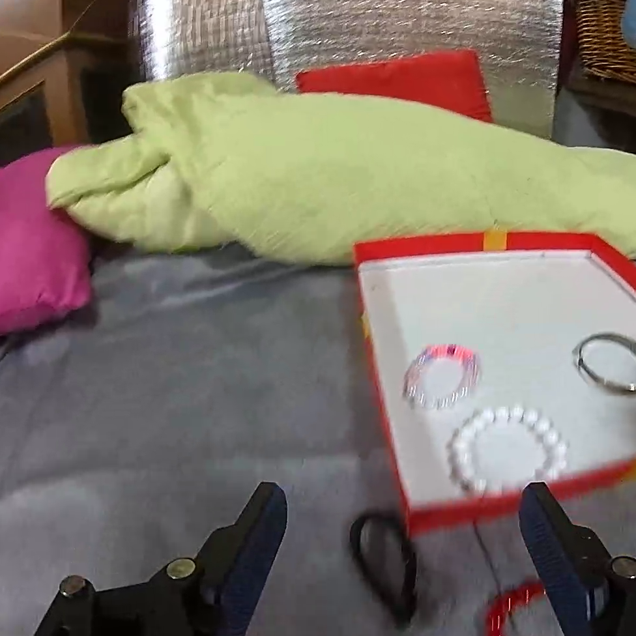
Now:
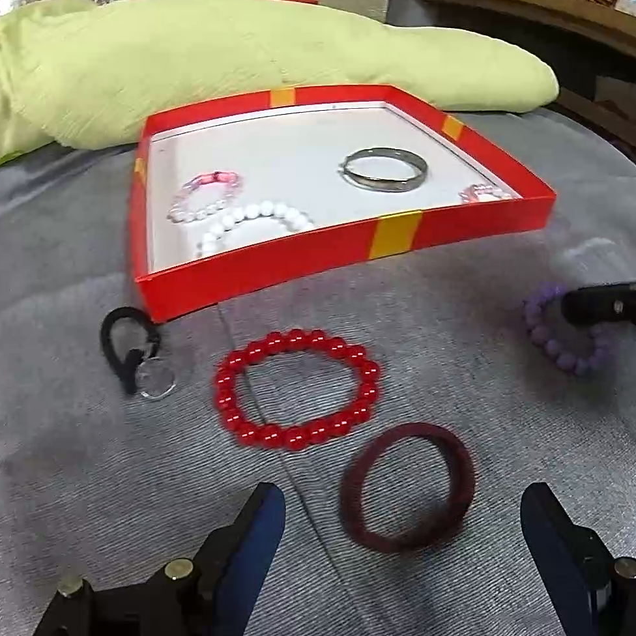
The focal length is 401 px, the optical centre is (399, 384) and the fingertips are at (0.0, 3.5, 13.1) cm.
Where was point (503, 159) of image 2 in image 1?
out of view
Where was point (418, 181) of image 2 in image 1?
out of view
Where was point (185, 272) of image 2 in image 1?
[461, 510]
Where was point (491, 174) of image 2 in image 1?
out of view
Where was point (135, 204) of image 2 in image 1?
[370, 377]
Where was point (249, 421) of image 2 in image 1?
out of view
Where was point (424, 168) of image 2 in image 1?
out of view
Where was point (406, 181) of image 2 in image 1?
out of view
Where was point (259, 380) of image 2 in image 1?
[525, 624]
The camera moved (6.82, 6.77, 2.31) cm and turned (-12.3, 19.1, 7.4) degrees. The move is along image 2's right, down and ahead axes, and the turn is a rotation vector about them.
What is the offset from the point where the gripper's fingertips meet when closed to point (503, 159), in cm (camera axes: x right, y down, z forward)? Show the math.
Same point in image 1: out of view, so can't triangulate
Depth by eye: about 27.1 cm
Right of the camera: about 8.2 cm
Down from the camera: about -17.6 cm
From the fingertips = (right, down, depth) - fingertips = (8.2, -17.6, 27.1) - (0.0, 3.5, 13.1) = (8.2, -21.1, 14.0) cm
Between the fingers? no
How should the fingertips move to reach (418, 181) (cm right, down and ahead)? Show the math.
Same point in image 1: out of view, so can't triangulate
Depth by eye: about 25.6 cm
Right of the camera: about 1.4 cm
Down from the camera: about -14.3 cm
From the fingertips = (right, down, depth) - fingertips = (1.4, -14.3, 25.6) - (0.0, 3.5, 13.1) = (1.4, -17.8, 12.5) cm
Between the fingers? no
